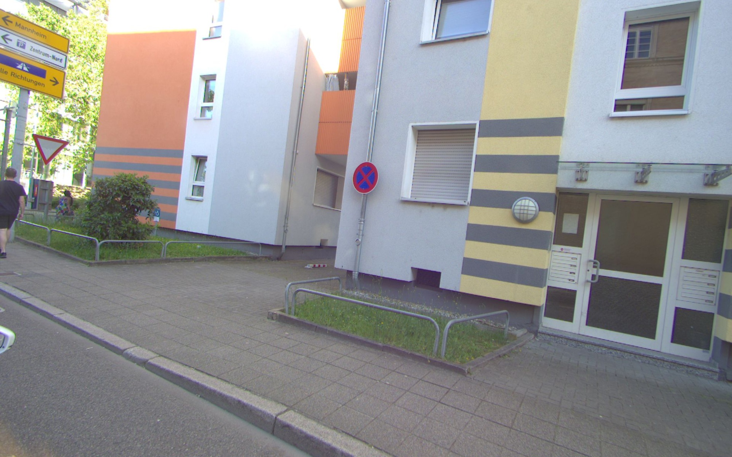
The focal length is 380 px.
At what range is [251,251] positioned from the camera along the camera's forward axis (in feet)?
40.7

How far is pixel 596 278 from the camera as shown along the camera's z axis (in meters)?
5.73

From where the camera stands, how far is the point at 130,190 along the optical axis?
30.0 feet

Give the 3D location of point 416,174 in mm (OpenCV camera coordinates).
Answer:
(919, -1181, 7141)

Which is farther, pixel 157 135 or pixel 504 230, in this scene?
pixel 157 135

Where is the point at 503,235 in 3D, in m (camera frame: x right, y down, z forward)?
(2.17, -0.05, 5.99)

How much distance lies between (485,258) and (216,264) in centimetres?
691

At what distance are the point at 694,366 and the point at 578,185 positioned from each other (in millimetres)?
2690

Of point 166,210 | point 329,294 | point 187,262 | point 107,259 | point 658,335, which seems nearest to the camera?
point 658,335

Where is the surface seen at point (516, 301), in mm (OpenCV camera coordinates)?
(2320, 938, 5855)

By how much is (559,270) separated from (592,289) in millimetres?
510

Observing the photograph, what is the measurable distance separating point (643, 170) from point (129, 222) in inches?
415

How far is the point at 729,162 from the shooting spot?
15.5 ft

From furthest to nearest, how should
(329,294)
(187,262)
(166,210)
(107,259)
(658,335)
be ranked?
(166,210) → (187,262) → (107,259) → (329,294) → (658,335)

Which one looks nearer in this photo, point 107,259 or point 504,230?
point 504,230

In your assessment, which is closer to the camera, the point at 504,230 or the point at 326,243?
the point at 504,230

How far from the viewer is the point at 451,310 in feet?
21.5

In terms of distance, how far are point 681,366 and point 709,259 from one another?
145 cm

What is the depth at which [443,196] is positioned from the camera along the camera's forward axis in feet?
22.4

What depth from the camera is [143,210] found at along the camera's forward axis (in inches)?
370

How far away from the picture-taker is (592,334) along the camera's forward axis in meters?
5.73

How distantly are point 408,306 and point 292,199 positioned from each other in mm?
6938

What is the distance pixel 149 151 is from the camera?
14.5 meters
